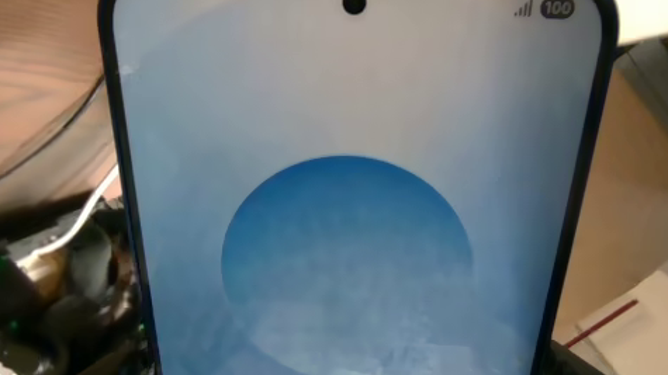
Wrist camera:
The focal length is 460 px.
- Tell me how far into the scene the spot at pixel (37,141) sits, measured from the camera.
- About 399 mm
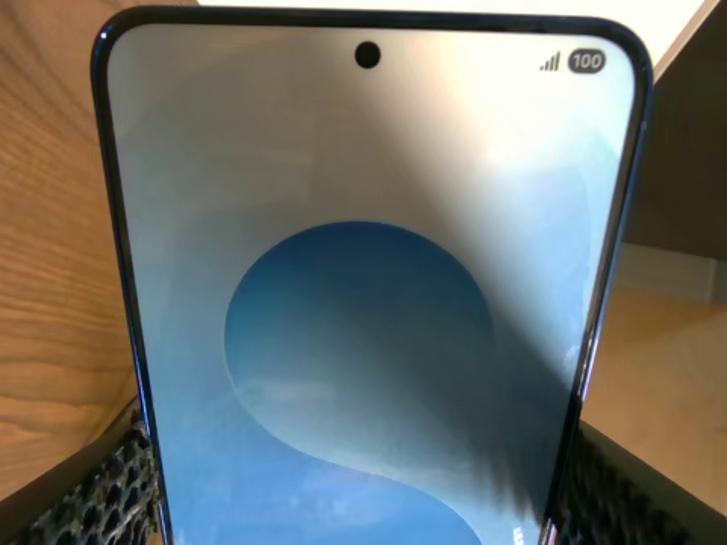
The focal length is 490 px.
- Tell me how far into the scene the spot at pixel (82,412) sits, measured from the camera.
- About 374 mm
